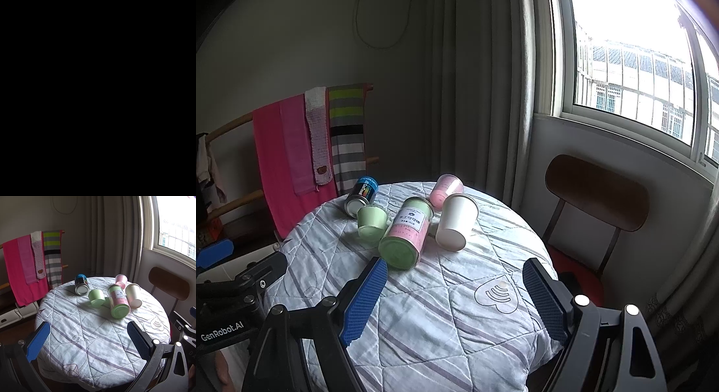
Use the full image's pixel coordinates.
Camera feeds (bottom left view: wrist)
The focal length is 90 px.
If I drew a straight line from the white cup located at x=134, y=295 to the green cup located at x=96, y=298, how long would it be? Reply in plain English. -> Measured point to point, the white cup located at x=134, y=295 and the green cup located at x=96, y=298 are 14.7 centimetres apart.
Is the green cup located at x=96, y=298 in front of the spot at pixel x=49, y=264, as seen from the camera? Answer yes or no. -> yes
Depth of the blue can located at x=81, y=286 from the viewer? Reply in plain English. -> The camera sees the blue can located at x=81, y=286 at a depth of 39.0 centimetres.
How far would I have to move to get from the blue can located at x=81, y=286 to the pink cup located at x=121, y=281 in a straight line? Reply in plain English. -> The real-world distance between the blue can located at x=81, y=286 and the pink cup located at x=121, y=281 is approximately 19.4 centimetres.
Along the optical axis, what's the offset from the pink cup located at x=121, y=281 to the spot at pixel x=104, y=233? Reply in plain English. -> The front-to-back separation from the pink cup located at x=121, y=281 back to the spot at pixel x=104, y=233 is 55.5 centimetres.
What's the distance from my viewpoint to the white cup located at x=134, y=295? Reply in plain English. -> Along the camera's viewing axis, the white cup located at x=134, y=295 is 34.6 centimetres out.
